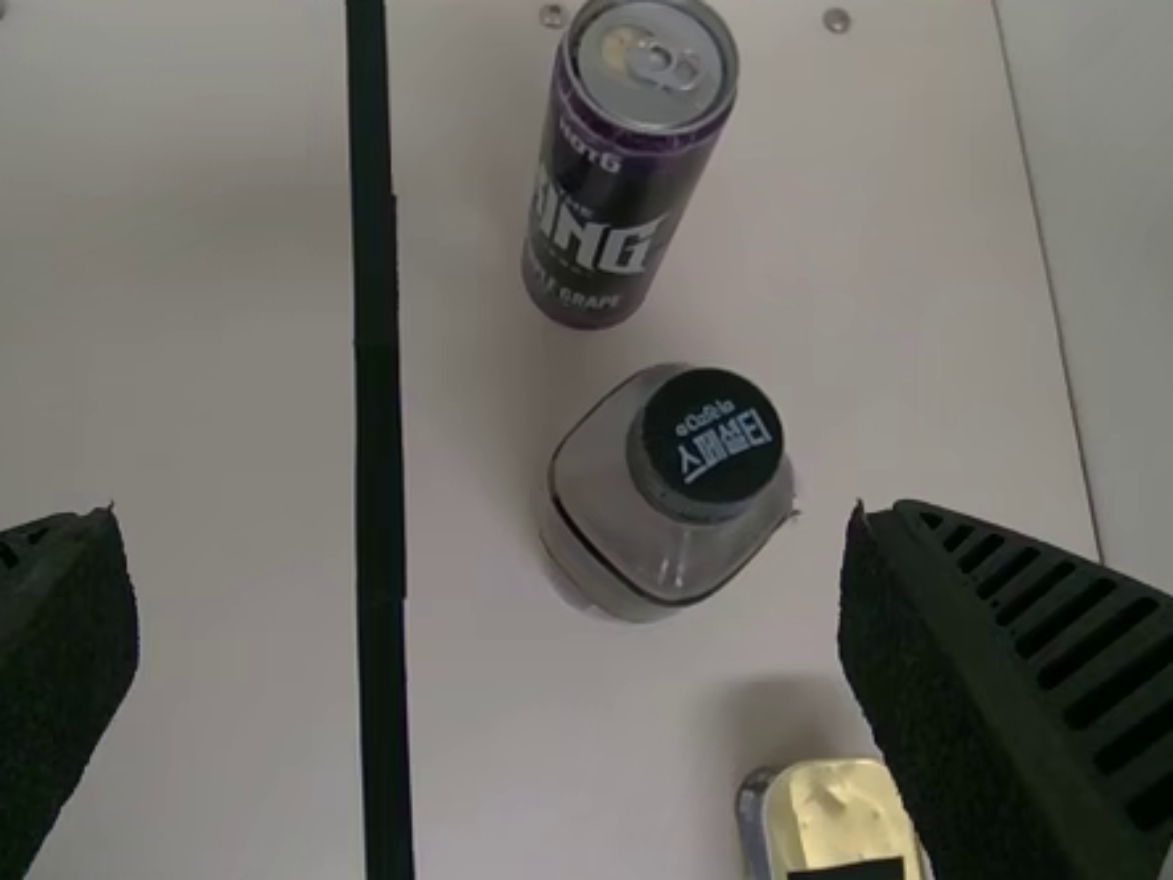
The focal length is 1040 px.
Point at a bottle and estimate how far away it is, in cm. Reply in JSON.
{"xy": [669, 495], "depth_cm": 27.1}
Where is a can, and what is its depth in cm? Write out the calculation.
Pixel: (645, 59)
Endpoints: (543, 144), (702, 170)
Apparent size = sqrt((702 - 543)^2 + (170 - 144)^2) = 161 px
Real size: about 5.3 cm
Depth = focal length * real size / apparent size = 1040 * 5.3 / 161 = 34.2 cm
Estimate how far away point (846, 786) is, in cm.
37.2
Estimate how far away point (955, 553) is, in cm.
10.0
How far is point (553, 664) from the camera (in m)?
0.416
